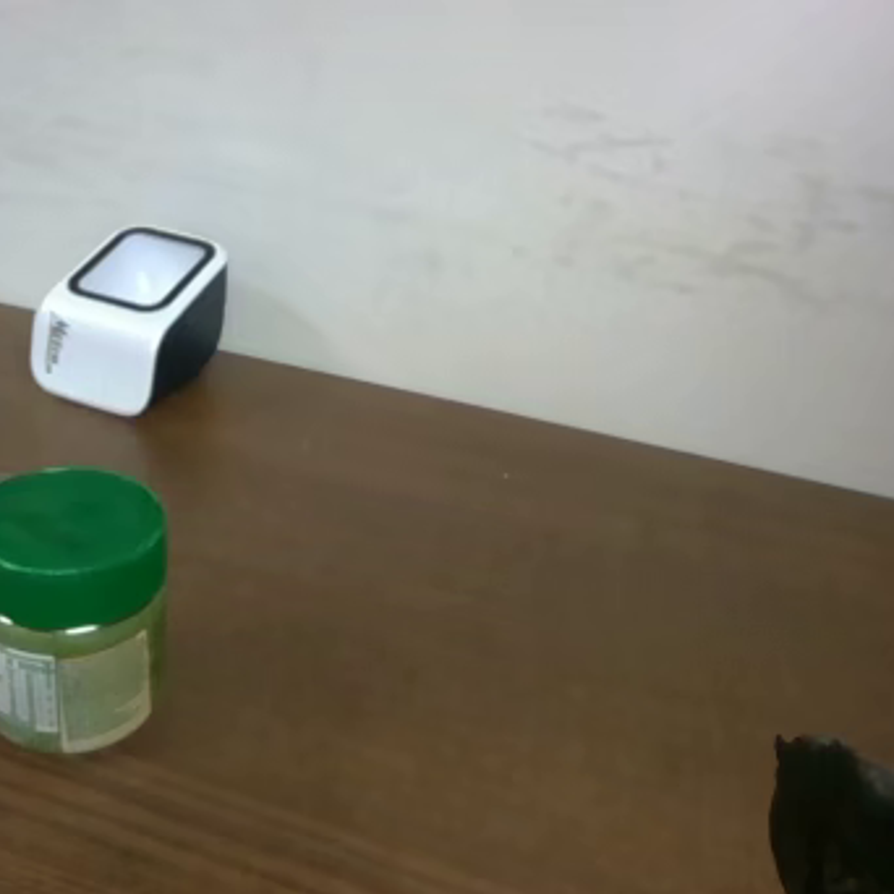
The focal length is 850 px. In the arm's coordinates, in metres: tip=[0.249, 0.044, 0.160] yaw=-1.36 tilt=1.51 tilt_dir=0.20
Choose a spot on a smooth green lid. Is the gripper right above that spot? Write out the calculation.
Smooth green lid: at (64, 526)
Spot straight below the gripper: below the picture
Error right in the picture ≈ -0.081 m
Error up in the picture ≈ 0.170 m
Picture right, in the arm's axes = (cos(yaw), sin(yaw)) = (cos(-1.36), sin(-1.36)) = (0.209, -0.978)
Picture up, in the arm's axes = (-sin(yaw), cos(yaw)) = (0.978, 0.209)
Move = error right · picture right + error up · picture up = -0.081 · (0.209, -0.978) + 0.170 · (0.978, 0.209) = (0.149, 0.115) m
Goal = tip + move = (0.249, 0.044) + (0.149, 0.115) = (0.398, 0.159) m
Length of the move = √(0.149² + 0.115²) = 0.188 m
Lined up (within 0.02 m)? 0.188 ≥ 0.02, so no
